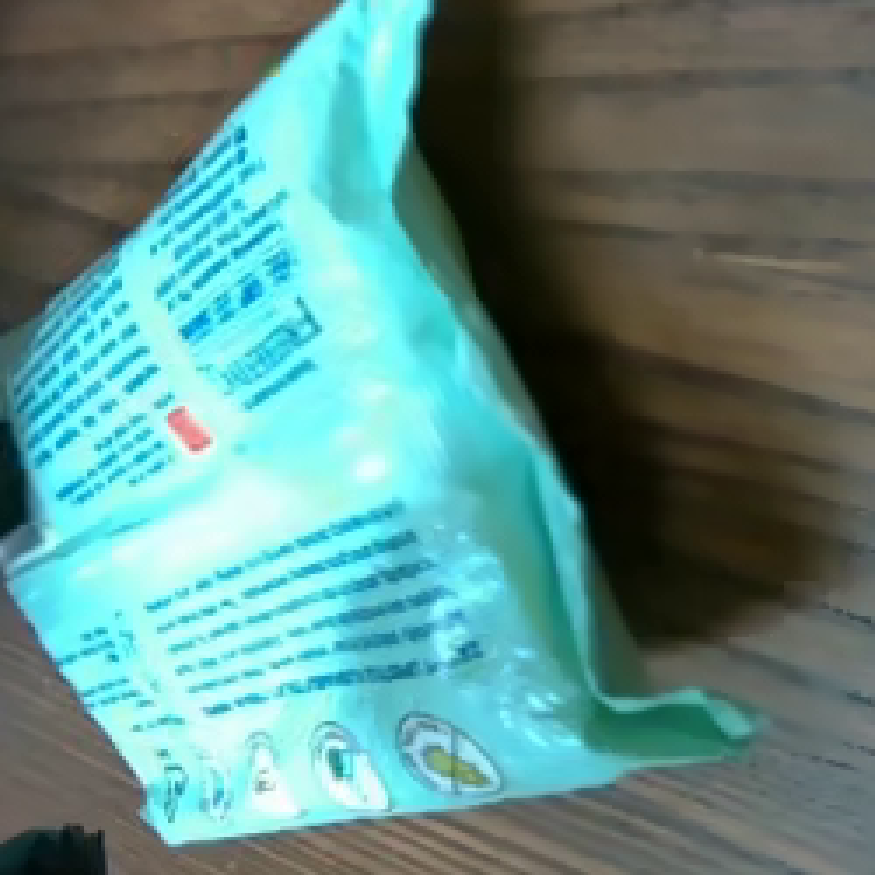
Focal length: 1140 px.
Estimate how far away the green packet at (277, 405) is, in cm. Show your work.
Real size ≈ 7.4 cm
Edge pixels: (182, 178), (446, 807)
Size in pixels = √((446 - 182)² + (807 - 178)²) = 682 px
Depth = focal length · real size / size in pixels = 1140 · 7.4 / 682 = 12.4 cm
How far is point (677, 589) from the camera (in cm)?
12.9
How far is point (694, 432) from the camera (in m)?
0.12
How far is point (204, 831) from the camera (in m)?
0.17
